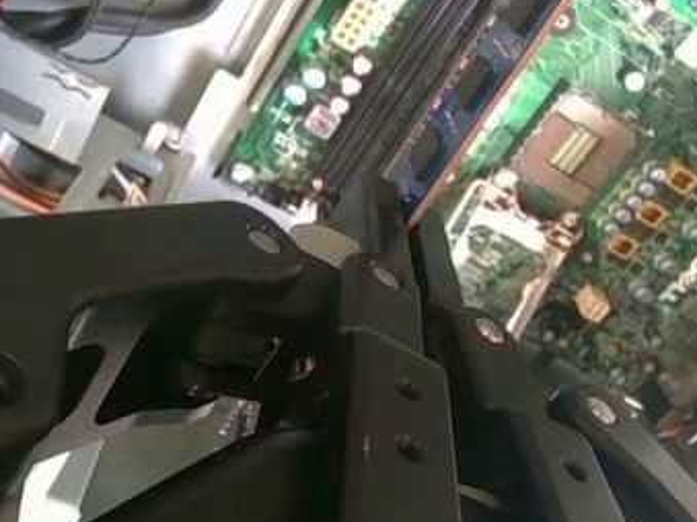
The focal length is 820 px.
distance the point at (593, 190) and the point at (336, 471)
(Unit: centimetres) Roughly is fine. approximately 28 cm
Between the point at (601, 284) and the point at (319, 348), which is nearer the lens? the point at (319, 348)
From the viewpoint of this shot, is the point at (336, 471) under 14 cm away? yes
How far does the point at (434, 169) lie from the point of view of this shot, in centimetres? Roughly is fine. approximately 16 cm
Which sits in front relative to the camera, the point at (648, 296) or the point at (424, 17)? the point at (424, 17)
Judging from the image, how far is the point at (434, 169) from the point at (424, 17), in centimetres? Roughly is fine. approximately 15 cm
